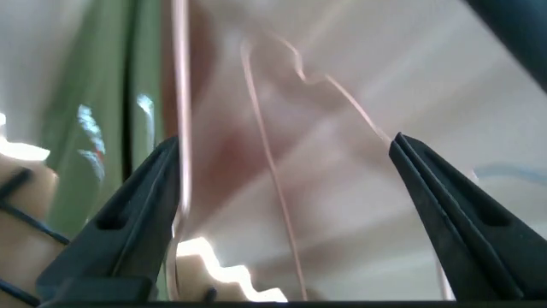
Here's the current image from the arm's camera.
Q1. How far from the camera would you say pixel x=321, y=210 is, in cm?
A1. 59.5cm

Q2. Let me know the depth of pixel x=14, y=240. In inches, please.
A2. 29.7in

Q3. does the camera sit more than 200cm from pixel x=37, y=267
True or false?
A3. False

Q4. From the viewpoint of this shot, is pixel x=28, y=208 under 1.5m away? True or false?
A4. True

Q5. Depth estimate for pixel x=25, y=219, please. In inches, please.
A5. 30.9in

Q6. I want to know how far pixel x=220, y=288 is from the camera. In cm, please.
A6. 100.0cm

